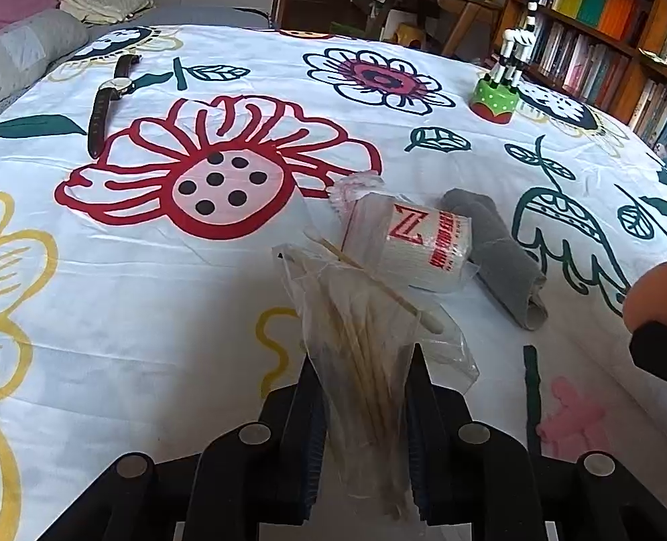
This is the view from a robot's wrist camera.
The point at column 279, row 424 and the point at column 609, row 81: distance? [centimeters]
146.6 centimeters
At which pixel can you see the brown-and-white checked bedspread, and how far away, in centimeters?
This image doesn't seem to have a brown-and-white checked bedspread in it.
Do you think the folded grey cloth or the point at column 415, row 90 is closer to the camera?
the folded grey cloth
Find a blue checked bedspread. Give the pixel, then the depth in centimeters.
I don't see a blue checked bedspread.
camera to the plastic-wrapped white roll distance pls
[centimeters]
17.4 centimeters
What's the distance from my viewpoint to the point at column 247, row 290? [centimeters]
18.1 centimeters
